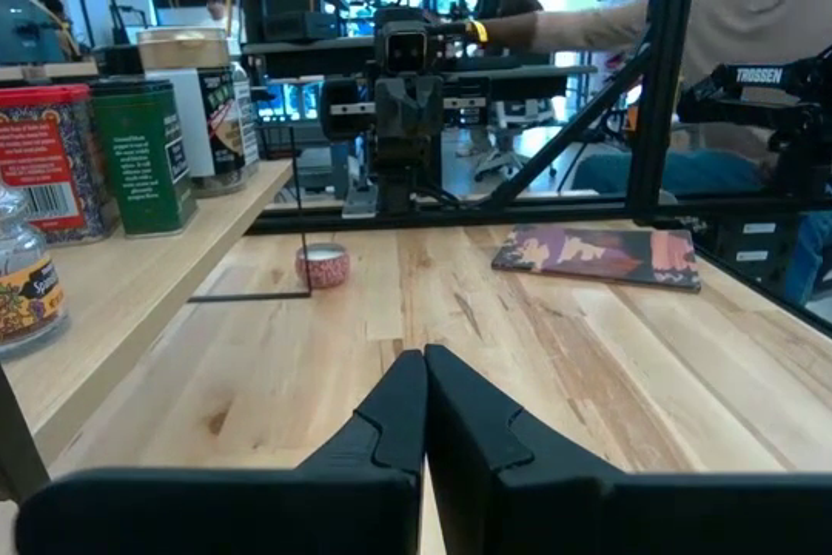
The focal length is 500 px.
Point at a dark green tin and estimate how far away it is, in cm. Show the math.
Position in the image: (137, 124)
Opposite edges: (128, 78), (160, 233)
Size in the image = sqrt((160 - 128)^2 + (233 - 78)^2) = 158 px
True size ≈ 8.1 cm
Depth = focal length * true size / size in the image = 500 * 8.1 / 158 = 25.6 cm
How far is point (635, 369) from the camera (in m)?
0.40
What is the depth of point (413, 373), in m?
0.09
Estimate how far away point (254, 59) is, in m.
1.11
